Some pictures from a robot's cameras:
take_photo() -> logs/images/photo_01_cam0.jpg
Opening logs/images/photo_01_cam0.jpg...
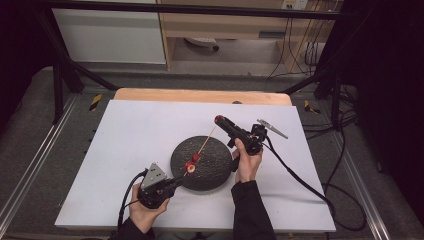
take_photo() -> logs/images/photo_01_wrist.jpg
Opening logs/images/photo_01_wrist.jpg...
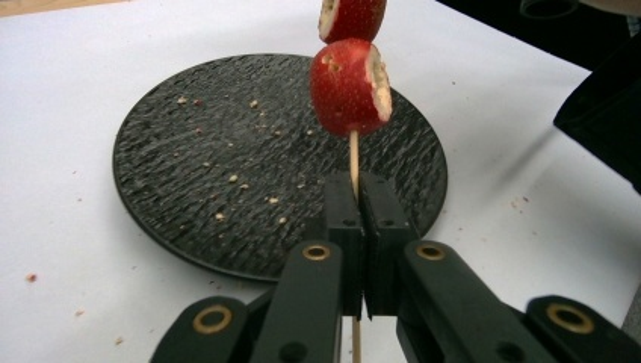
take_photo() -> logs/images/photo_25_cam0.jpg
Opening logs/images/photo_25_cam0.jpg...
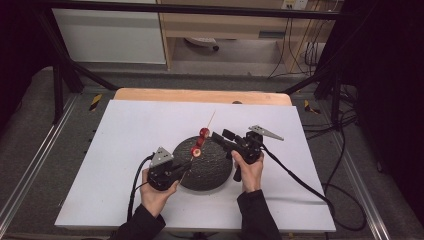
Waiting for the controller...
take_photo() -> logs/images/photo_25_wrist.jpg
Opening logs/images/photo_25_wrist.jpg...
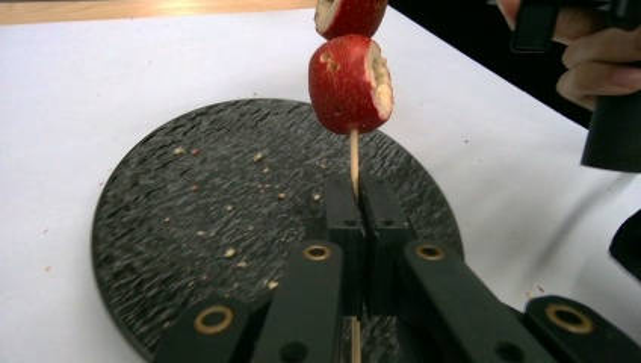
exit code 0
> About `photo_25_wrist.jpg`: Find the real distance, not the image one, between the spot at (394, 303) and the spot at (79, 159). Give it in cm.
About 22.0 cm.
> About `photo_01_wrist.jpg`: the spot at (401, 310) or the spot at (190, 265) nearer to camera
The spot at (401, 310) is nearer.
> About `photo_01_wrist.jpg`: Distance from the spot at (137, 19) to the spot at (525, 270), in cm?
Around 41.0 cm.
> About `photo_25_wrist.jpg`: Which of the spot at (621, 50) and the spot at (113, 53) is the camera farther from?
the spot at (113, 53)
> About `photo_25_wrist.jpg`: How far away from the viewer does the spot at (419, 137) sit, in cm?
Approximately 31.2 cm.
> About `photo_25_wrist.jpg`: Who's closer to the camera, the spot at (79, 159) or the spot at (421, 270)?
the spot at (421, 270)
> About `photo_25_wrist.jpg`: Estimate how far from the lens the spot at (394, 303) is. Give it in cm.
About 7.7 cm from the camera.
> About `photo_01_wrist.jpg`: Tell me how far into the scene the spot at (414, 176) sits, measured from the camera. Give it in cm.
I'd estimate 21.3 cm.
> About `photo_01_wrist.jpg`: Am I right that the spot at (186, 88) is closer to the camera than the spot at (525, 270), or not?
no
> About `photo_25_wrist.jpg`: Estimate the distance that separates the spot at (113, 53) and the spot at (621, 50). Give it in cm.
Best guess: 36.4 cm.
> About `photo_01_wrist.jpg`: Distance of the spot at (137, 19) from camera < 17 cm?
no
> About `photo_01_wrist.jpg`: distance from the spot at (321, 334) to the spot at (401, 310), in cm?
My estimate is 3.2 cm.
